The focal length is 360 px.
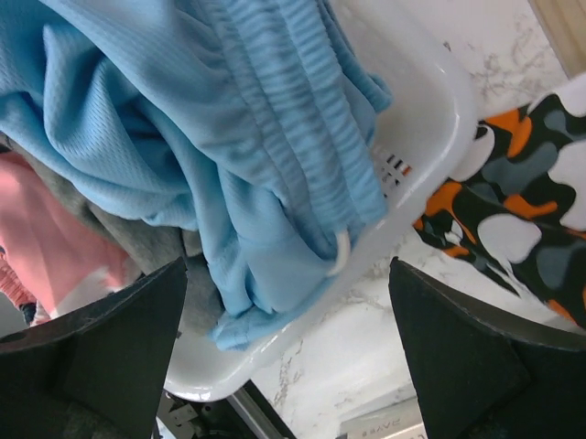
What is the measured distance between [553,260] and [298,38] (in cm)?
14.8

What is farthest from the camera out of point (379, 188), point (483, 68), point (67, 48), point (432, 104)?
point (483, 68)

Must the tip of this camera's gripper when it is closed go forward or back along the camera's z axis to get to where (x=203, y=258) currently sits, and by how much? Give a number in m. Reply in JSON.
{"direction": "forward", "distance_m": 0.038}

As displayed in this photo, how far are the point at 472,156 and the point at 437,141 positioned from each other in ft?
0.295

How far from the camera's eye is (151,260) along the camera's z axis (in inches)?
6.59

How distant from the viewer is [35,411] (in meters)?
0.062

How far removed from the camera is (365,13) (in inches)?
6.83

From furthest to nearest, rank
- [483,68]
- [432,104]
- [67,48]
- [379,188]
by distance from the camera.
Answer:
1. [483,68]
2. [432,104]
3. [379,188]
4. [67,48]

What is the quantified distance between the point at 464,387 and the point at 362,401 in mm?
299

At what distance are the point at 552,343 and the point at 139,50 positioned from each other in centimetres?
12.1

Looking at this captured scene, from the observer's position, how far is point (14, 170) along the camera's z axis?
141 millimetres

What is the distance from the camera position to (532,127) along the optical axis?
0.224m

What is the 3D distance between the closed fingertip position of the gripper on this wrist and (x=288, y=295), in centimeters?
3.5

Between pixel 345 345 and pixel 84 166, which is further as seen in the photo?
pixel 345 345

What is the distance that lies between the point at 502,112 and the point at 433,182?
0.135 m

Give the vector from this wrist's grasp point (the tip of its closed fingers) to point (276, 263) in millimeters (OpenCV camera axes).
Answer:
(-5, -2, 8)

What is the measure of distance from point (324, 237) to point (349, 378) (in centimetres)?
23.0

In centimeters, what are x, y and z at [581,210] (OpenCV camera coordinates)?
(16.9, -0.5, 20.6)

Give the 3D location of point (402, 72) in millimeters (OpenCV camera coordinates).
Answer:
(58, -78, 188)

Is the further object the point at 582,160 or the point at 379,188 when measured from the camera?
the point at 582,160

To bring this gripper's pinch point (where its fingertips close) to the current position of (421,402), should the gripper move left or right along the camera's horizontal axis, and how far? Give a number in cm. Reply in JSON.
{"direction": "right", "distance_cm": 4.4}

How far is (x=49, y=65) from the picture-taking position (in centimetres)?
10.7

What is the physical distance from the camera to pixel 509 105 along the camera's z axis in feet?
0.884

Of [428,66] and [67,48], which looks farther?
[428,66]

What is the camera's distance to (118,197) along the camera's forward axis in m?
0.130

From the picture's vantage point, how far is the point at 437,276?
31.0 cm

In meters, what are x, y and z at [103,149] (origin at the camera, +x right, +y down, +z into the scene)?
(-0.062, -0.023, 0.117)
